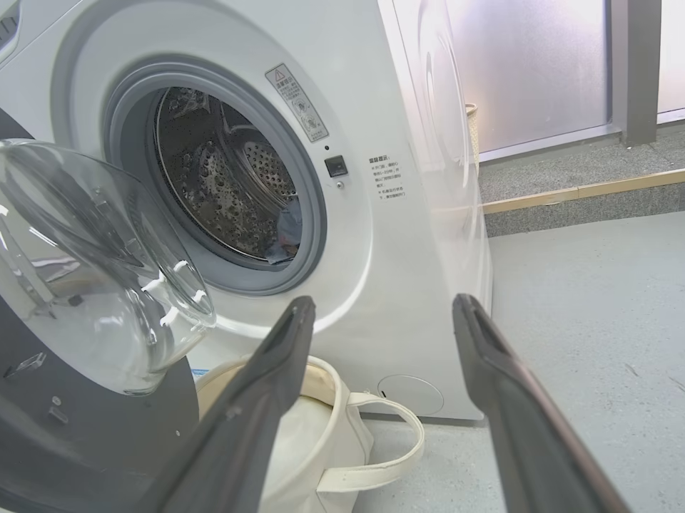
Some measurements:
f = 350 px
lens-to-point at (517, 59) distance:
0.97 meters.
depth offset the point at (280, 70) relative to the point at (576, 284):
-0.36 meters.
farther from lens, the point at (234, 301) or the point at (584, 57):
The point at (584, 57).
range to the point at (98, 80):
0.44 meters.
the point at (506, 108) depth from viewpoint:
1.05 meters.
